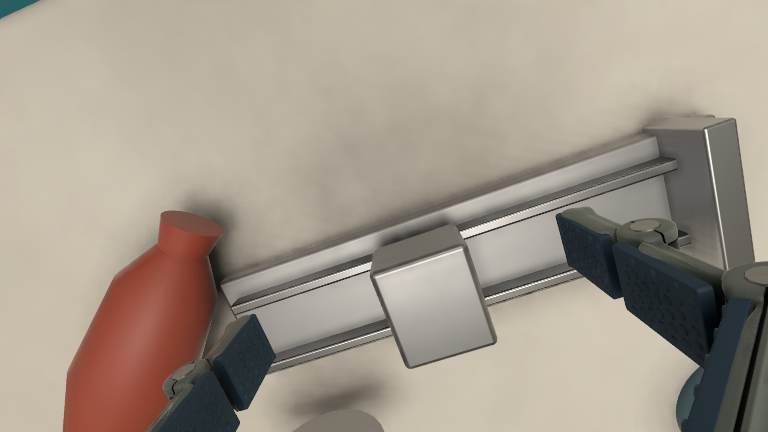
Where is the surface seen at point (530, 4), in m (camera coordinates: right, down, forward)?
(0.094, -0.136, 0.241)

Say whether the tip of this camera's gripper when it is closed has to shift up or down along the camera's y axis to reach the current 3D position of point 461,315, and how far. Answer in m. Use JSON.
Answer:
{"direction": "down", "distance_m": 0.026}

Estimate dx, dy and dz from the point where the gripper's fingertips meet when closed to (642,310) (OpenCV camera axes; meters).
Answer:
(0.067, -0.005, -0.055)

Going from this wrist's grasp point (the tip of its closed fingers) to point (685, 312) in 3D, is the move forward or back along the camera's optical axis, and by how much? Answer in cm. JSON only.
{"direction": "back", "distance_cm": 7.5}

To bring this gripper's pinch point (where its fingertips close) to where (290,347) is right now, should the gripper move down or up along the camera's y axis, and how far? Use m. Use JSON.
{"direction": "down", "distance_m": 0.069}

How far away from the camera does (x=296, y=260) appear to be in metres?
0.273

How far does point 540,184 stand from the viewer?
255 mm

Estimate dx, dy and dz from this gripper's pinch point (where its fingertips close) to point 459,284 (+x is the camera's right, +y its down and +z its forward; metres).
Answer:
(0.033, 0.007, 0.051)

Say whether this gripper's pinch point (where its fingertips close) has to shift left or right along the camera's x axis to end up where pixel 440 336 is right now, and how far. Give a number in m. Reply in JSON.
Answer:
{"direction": "right", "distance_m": 0.024}

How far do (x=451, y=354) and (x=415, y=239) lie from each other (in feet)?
0.244

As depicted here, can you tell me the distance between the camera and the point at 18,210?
285 mm

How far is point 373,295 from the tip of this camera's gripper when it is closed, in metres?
0.116

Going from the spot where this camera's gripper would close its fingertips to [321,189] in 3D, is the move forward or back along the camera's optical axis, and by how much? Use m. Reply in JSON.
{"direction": "forward", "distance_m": 0.108}

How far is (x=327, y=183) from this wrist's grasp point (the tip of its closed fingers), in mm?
131

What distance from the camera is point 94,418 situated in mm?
235

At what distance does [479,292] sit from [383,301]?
2.22 inches

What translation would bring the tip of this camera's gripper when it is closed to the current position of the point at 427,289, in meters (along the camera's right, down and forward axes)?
(0.015, 0.010, 0.052)

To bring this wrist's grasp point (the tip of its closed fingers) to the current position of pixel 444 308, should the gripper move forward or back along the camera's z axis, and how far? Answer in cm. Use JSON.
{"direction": "forward", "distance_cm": 5.5}

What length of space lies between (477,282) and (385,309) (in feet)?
0.185

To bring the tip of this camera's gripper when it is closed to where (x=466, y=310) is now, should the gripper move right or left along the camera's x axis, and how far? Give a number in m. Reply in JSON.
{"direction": "right", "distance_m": 0.038}
